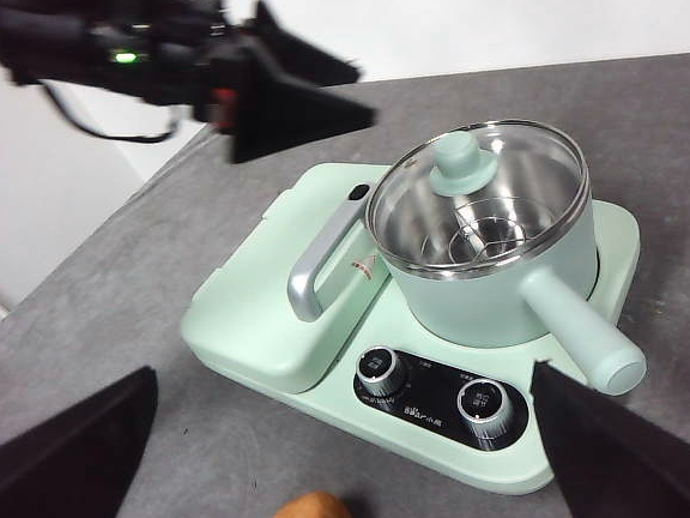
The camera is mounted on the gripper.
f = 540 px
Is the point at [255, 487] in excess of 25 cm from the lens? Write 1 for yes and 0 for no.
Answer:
1
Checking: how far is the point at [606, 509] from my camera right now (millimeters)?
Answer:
94 mm
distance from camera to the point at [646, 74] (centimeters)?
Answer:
64.1 cm
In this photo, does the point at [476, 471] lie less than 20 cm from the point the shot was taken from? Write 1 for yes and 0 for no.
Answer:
0
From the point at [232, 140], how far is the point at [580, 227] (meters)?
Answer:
0.228 m
